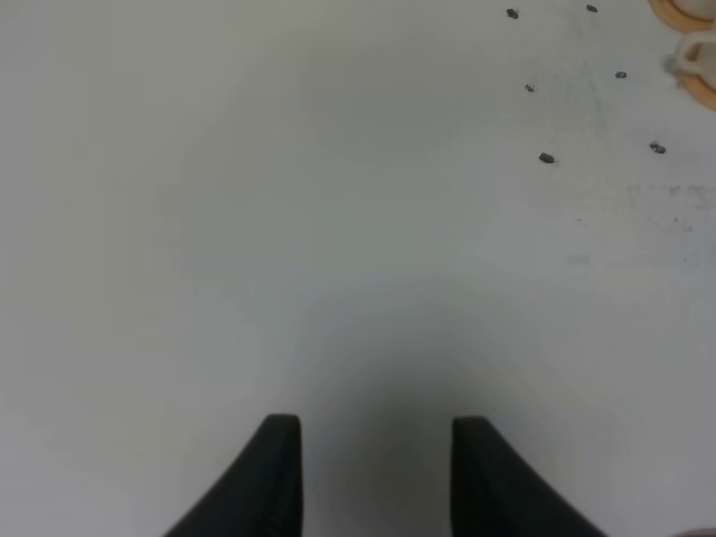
In this picture, how far from the camera is the point at (261, 458)? Round it.
Answer:
About 0.10 m.
Locate the worktop with one point.
Answer:
(281, 224)
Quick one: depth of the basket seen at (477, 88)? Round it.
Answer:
I don't see the basket anywhere in the frame.
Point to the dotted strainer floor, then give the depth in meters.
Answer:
This photo doesn't show any dotted strainer floor.
For this image, determine the depth of the point at (492, 318). Round it.
Answer:
Close to 0.36 m.
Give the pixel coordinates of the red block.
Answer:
No red block in view, so I can't say.
